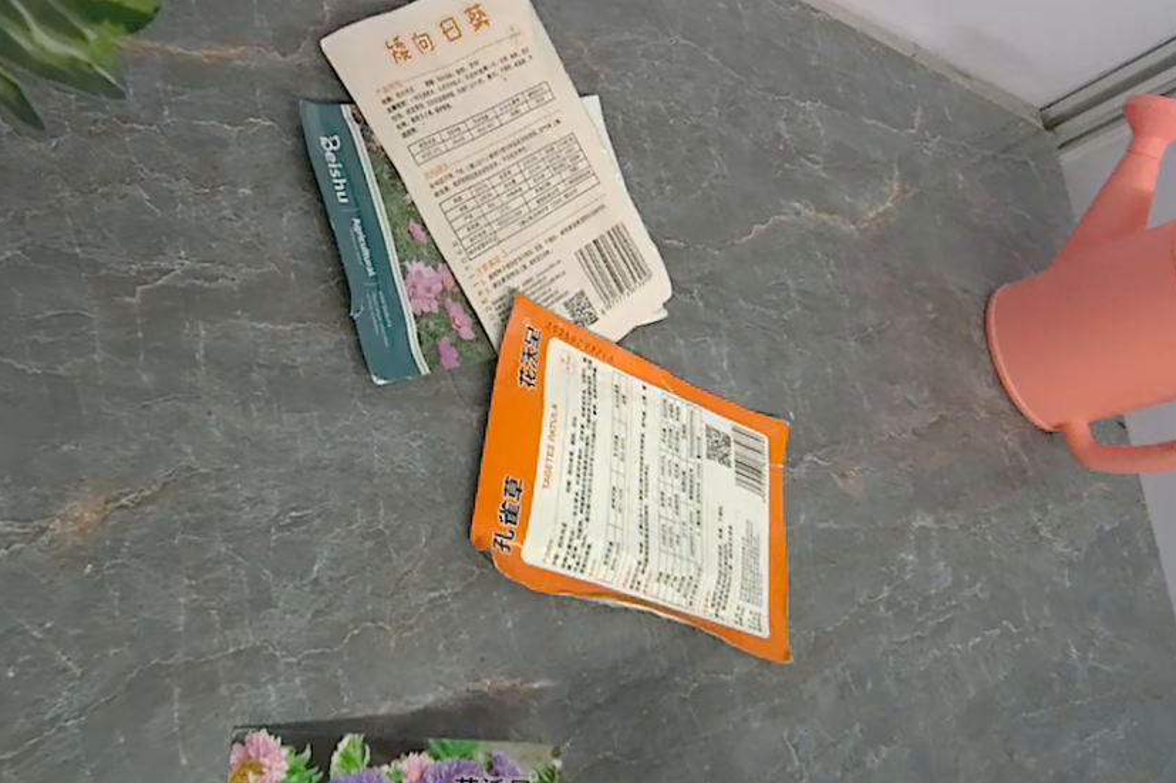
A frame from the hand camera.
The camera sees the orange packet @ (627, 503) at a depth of 42 centimetres.
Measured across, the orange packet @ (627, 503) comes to 11 centimetres.
